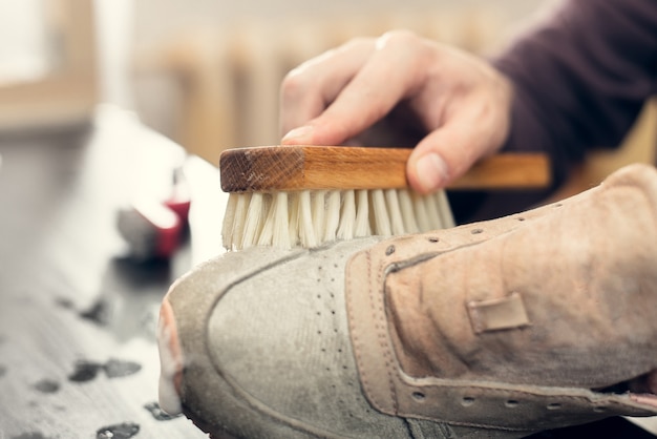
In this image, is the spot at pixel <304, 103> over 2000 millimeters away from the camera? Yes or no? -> no
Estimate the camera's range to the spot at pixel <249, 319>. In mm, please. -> approx. 516 millimeters
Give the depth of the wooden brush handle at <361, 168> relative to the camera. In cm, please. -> approx. 59.6 centimeters
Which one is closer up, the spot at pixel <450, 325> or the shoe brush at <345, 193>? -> the spot at pixel <450, 325>
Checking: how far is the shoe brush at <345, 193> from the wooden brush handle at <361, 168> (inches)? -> approx. 0.7 inches
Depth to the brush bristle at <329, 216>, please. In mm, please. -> approx. 584 millimeters
